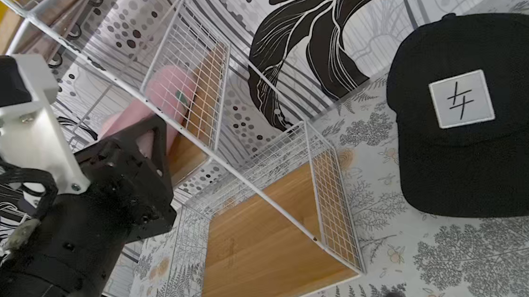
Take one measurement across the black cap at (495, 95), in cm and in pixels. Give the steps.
Real size ≈ 19.4 cm
Opposite edges: (495, 13), (495, 216)
Apparent size = 216 − 13 = 203 px
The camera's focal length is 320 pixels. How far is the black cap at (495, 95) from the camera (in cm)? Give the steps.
Depth = focal length × real size ÷ apparent size = 320 × 19.4 ÷ 203 = 30.6 cm
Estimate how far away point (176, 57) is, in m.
0.58
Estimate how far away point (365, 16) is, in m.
0.51
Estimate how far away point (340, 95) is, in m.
0.60
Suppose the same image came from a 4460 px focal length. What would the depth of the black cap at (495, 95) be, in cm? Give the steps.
Depth = focal length × real size ÷ apparent size = 4460 × 19.4 ÷ 203 = 426.2 cm
